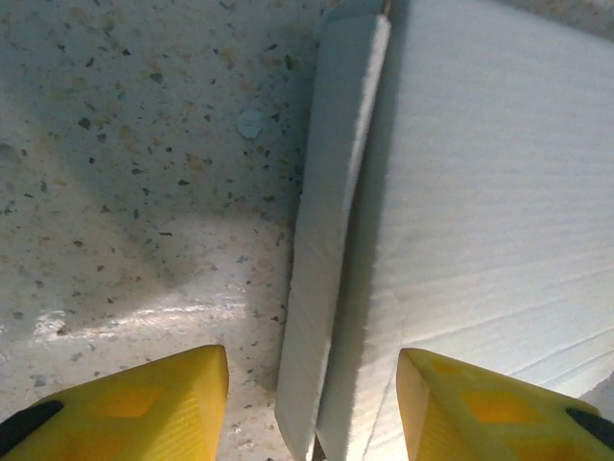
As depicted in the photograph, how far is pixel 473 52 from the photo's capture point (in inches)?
3.48

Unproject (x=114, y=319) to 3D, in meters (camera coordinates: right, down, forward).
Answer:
(-0.054, 0.025, 0.105)

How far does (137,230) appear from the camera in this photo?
0.100 metres

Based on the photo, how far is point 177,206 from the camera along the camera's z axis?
0.336 ft

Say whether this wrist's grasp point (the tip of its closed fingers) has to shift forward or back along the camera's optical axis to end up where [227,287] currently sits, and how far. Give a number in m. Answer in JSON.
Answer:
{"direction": "forward", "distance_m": 0.024}

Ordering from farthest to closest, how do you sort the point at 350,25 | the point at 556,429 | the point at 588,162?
the point at 588,162 > the point at 350,25 > the point at 556,429

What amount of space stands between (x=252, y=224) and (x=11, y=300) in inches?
2.53

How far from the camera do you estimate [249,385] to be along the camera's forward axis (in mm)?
134

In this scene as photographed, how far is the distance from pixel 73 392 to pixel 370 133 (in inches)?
3.09

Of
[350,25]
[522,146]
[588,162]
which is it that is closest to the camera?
[350,25]

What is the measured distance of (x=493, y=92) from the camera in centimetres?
9.6

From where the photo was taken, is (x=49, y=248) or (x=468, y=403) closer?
(x=468, y=403)

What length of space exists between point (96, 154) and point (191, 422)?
0.214 ft

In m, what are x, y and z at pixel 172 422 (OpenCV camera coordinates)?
(-0.022, 0.031, 0.061)

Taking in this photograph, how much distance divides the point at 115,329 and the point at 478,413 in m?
0.094

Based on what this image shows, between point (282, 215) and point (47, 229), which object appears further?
point (282, 215)

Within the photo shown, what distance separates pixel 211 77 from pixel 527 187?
0.100m

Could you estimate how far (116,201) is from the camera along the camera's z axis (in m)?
0.095

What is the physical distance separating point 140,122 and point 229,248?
0.043 metres

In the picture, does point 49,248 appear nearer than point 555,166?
Yes

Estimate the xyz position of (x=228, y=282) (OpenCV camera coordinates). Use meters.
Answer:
(-0.024, 0.017, 0.117)

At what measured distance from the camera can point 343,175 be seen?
0.089 meters

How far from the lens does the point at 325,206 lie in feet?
0.320

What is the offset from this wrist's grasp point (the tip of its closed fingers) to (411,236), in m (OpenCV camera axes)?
(0.025, -0.033, 0.002)

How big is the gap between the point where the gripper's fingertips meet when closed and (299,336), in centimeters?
2.3

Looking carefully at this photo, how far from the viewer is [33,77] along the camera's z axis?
0.080 metres

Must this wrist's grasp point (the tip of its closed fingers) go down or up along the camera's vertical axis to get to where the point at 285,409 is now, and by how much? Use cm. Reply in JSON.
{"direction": "down", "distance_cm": 2.8}
